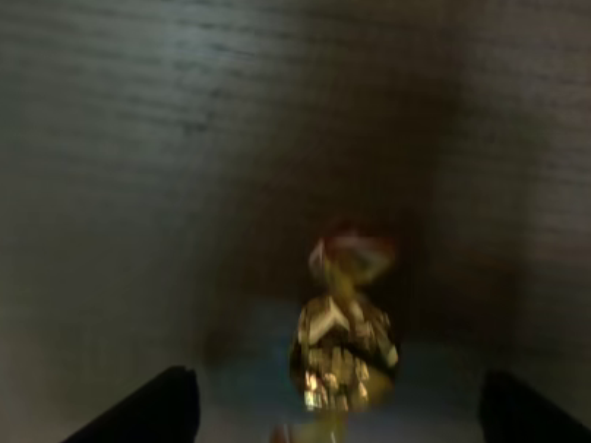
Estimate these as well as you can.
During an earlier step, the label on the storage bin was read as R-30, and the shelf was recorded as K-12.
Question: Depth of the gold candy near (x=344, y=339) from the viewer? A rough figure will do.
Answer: About 88 millimetres.

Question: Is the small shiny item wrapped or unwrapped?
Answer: Wrapped

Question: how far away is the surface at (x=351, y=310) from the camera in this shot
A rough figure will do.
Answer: About 89 millimetres.

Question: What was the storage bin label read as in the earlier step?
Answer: R-30

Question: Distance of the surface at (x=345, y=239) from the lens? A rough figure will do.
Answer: About 92 millimetres.

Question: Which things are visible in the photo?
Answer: A gold candy lies on a dark surface with a wood-like grain, with two dark gripper fingertips at the lower edges.

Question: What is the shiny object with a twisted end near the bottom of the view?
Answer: A candy

